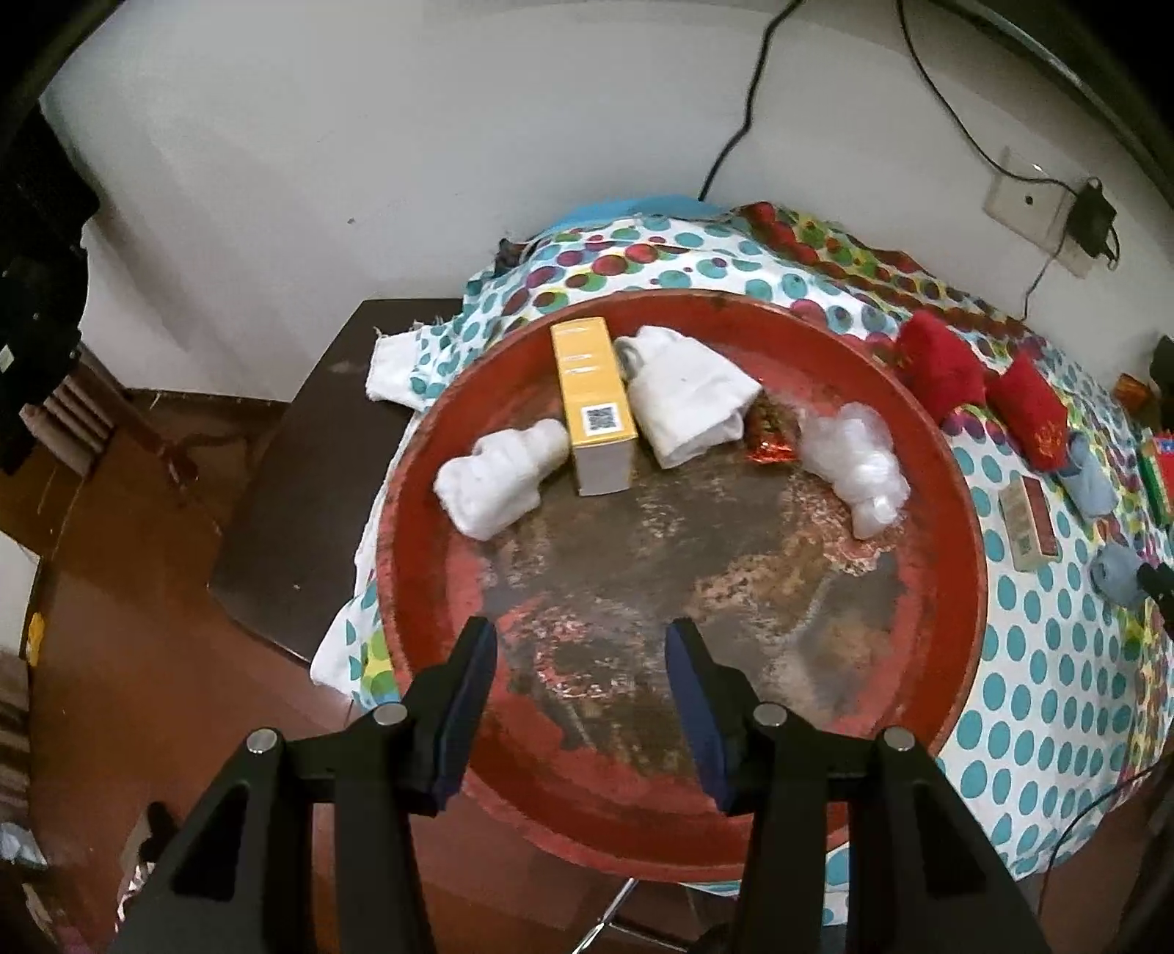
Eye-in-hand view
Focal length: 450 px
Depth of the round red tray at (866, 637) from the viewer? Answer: about 197 millimeters
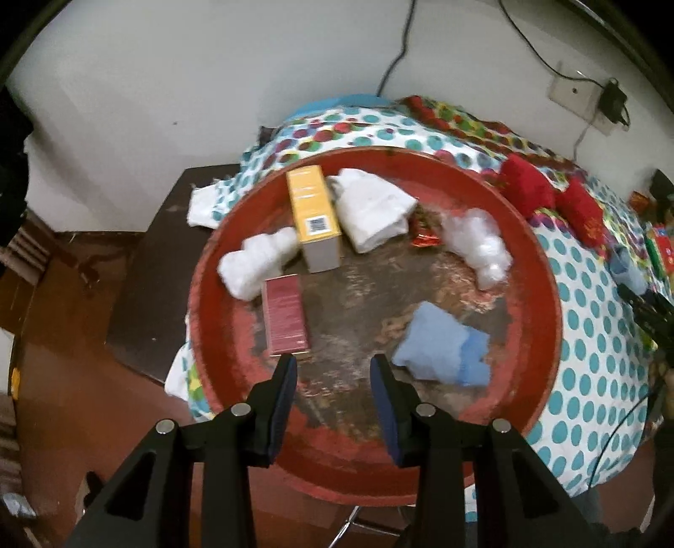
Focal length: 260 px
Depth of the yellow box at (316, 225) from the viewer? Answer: about 192 millimeters
